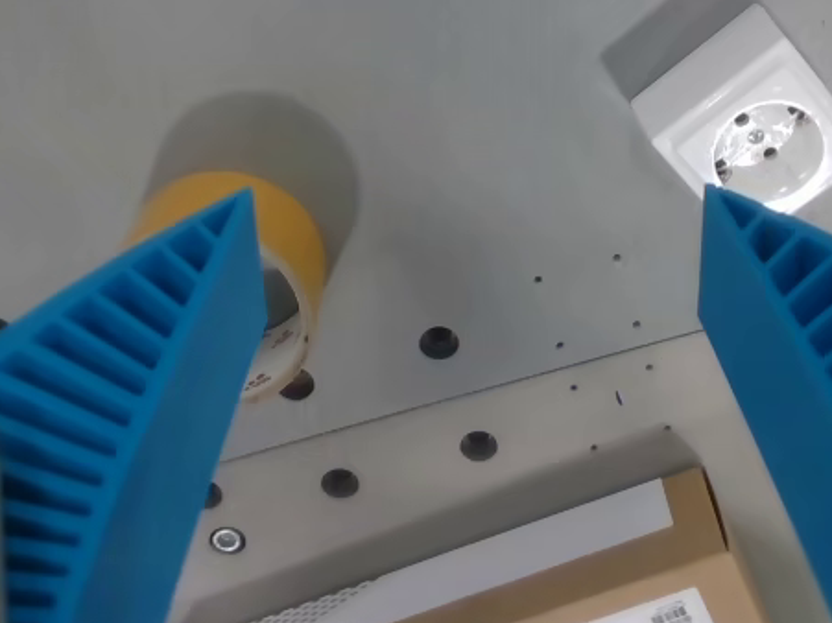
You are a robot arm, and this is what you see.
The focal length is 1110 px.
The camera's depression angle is 59°.
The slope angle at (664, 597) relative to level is 3°.
